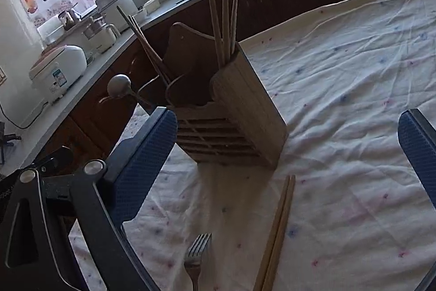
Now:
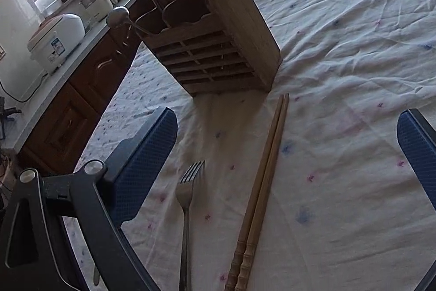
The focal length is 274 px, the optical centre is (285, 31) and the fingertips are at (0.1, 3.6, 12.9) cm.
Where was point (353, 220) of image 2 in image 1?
out of view
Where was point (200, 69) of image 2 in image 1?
[205, 144]
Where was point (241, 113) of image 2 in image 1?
[247, 190]
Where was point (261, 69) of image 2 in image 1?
[267, 150]
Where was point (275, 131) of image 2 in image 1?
[281, 214]
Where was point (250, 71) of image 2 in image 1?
[256, 153]
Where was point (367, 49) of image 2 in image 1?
[375, 132]
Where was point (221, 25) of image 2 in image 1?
[226, 113]
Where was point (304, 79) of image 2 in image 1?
[310, 160]
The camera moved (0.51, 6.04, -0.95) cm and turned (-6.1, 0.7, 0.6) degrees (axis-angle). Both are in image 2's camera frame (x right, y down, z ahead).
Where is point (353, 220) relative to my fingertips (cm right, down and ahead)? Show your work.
Match in image 1: out of view, so can't triangulate
Estimated depth ≈ 15.8 cm
Right of the camera ≈ 4.9 cm
Down from the camera ≈ 13.6 cm
Offset = (right, down, depth) − fingertips = (4.9, 13.6, 15.8) − (0.1, 3.6, 12.9) = (4.8, 10.0, 2.9) cm
Would closing now pinch that exact spot? no
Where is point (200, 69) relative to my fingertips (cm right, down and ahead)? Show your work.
Match in image 1: (205, 144)
Lens distortion: too large to triangulate
Estimated depth ≈ 33.1 cm
Right of the camera ≈ -10.7 cm
Down from the camera ≈ 4.8 cm
Offset = (right, down, depth) − fingertips = (-10.7, 4.8, 33.1) − (0.1, 3.6, 12.9) = (-10.8, 1.2, 20.2) cm
Would closing now pinch that exact spot? no
